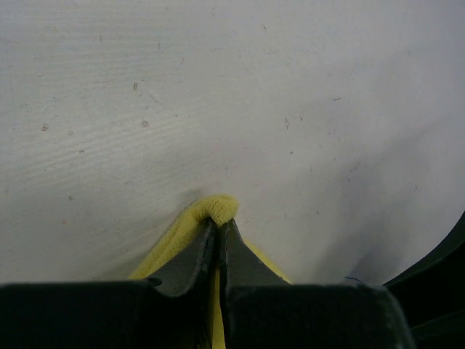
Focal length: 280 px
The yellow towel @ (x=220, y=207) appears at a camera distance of 0.139m.
